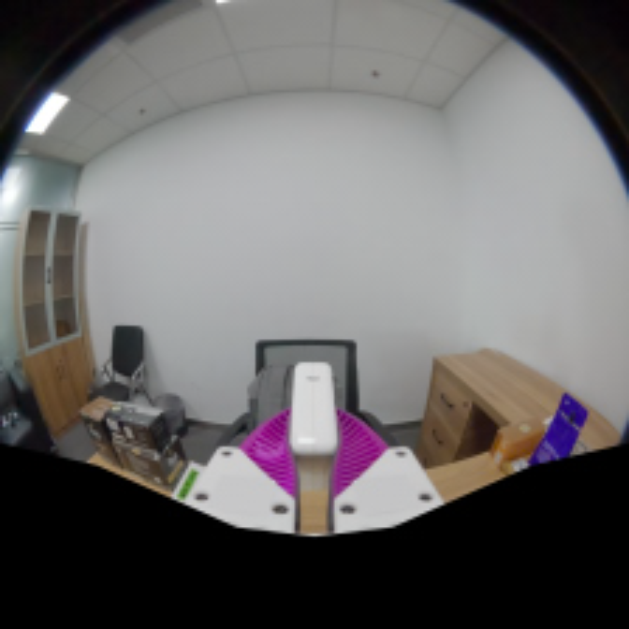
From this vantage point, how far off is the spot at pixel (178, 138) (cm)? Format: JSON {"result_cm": 122.6}
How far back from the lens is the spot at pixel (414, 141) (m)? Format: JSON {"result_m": 1.287}
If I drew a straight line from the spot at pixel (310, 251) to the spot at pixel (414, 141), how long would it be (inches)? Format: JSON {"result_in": 43.5}
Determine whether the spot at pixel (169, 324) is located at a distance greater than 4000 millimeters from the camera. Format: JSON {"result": false}
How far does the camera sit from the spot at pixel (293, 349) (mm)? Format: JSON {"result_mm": 991}
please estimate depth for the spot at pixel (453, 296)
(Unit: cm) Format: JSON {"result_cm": 148.6}
